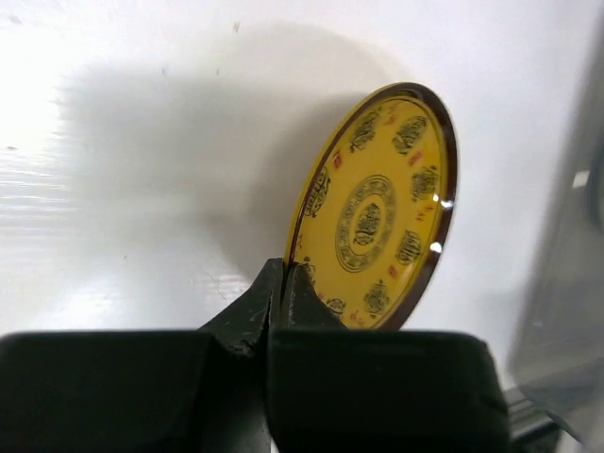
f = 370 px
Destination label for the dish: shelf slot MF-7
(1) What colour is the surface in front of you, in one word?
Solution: White
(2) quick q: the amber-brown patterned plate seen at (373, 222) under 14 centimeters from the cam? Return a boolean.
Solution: false
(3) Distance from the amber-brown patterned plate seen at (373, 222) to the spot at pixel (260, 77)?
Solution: They're about 9.6 centimeters apart.
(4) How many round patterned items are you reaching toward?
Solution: There is one.
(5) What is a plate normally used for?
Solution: It is normally used for serving or holding food.
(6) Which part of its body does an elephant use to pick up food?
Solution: An elephant uses its trunk to pick up food.
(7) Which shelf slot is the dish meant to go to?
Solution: Shelf slot MF-7
